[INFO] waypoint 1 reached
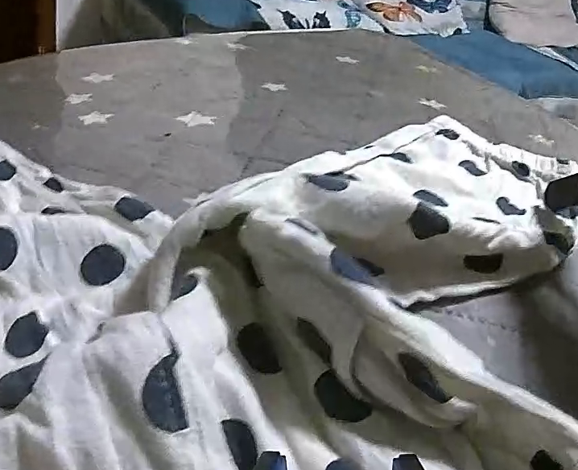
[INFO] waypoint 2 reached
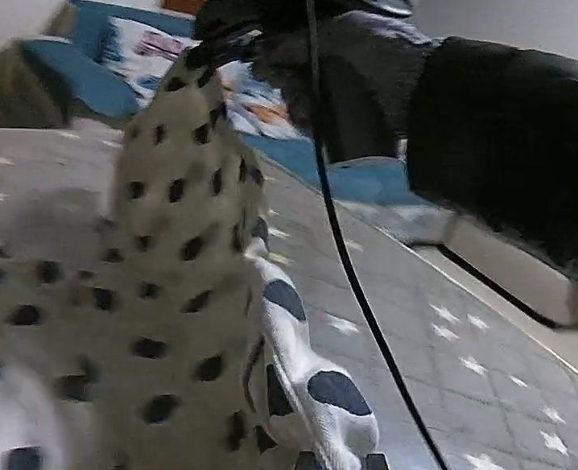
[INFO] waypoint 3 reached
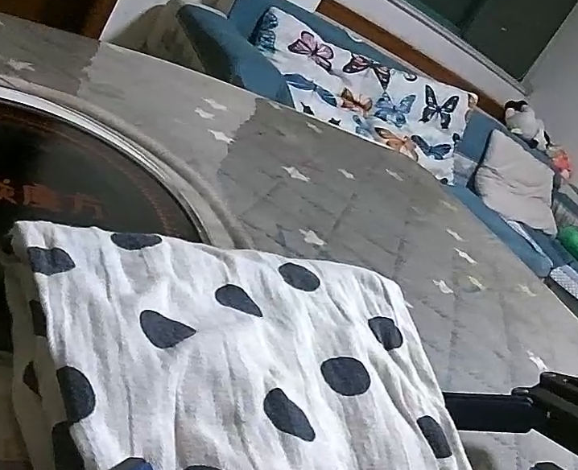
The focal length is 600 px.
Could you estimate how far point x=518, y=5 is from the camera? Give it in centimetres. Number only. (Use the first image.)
262.4
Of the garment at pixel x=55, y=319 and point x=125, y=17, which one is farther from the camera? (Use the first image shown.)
point x=125, y=17
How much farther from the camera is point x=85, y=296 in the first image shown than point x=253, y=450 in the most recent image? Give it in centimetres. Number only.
6.2
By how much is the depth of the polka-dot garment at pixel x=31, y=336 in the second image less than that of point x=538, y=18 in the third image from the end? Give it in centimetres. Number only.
233.8
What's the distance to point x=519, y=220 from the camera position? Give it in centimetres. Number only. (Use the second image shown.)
29.0
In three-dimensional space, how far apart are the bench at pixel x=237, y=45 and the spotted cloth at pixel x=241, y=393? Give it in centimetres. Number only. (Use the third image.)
163.5
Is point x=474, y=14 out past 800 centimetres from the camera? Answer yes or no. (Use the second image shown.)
No.
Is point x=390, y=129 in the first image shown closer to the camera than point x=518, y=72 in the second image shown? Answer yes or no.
No.
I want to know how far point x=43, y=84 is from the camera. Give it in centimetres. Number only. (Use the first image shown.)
45.9
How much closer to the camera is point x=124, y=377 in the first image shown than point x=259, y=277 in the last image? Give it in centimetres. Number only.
10.1
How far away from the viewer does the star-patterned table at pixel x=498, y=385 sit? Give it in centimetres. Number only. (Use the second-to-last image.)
43.2
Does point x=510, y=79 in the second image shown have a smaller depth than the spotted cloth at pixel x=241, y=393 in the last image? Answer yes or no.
No.
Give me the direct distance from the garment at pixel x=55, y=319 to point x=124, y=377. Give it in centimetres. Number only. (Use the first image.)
6.8
